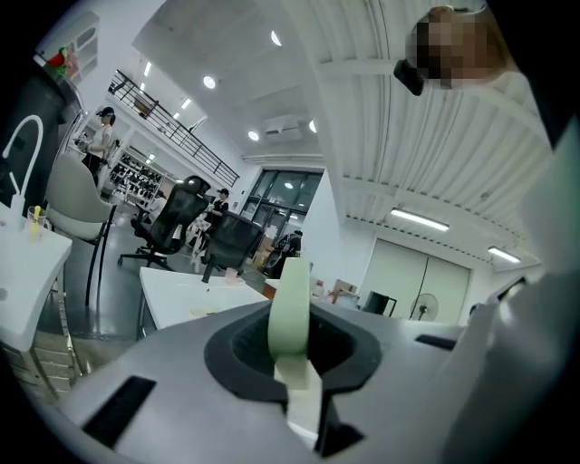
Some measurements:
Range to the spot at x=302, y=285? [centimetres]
Looks like 9 centimetres.
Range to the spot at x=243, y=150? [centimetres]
656 centimetres.
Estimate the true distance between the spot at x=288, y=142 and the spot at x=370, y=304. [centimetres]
roughly 657 centimetres
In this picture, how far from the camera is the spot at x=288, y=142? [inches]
Close to 212 inches.
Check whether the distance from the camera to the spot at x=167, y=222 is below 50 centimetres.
no
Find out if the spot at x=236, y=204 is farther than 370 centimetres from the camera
yes
